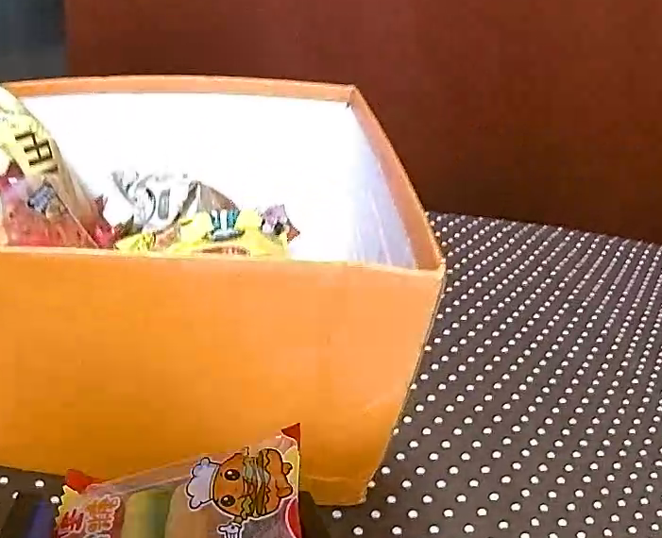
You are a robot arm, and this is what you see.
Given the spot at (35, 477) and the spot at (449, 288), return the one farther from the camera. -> The farther one is the spot at (449, 288).
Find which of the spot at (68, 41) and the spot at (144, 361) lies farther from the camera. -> The spot at (68, 41) is further away.
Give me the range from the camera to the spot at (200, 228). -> 274 millimetres or so.
